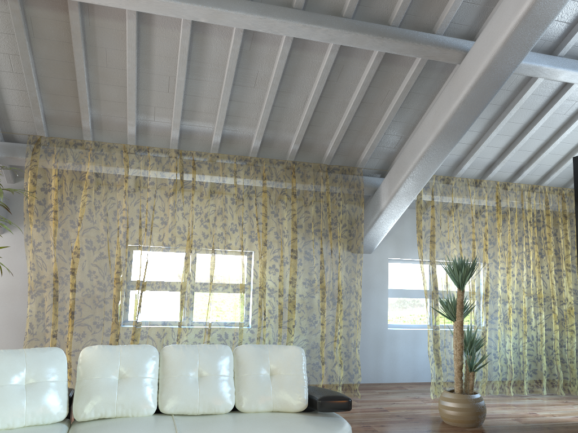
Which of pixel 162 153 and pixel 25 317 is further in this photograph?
pixel 162 153

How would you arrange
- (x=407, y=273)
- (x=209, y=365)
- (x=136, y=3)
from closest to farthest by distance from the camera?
(x=209, y=365), (x=136, y=3), (x=407, y=273)

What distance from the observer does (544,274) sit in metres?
12.7

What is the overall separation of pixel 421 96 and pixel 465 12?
0.95m

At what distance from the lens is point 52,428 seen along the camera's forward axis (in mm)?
2779

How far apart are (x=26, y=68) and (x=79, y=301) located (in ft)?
23.3

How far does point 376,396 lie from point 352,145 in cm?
284

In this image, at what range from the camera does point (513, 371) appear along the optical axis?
11.2 m

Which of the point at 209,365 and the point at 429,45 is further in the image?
the point at 429,45

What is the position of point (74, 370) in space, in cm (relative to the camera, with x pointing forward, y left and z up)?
(1001, 428, -308)

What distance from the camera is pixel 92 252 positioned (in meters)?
10.7

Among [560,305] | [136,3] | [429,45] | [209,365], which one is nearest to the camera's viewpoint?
[209,365]

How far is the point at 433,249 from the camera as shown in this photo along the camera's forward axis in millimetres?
16527

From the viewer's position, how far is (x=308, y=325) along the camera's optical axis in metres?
10.9

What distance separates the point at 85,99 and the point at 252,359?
2.92 m

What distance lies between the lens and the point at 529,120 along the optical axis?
18.1ft

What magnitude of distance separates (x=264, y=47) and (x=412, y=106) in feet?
5.66

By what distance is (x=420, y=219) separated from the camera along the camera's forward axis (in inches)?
647

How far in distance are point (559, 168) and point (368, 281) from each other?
276cm

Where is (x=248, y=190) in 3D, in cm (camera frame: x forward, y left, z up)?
(1143, 93, 60)

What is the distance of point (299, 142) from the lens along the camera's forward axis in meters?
5.39

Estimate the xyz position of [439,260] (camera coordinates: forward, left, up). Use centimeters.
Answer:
(1172, -352, -104)

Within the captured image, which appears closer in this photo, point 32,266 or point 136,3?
point 136,3
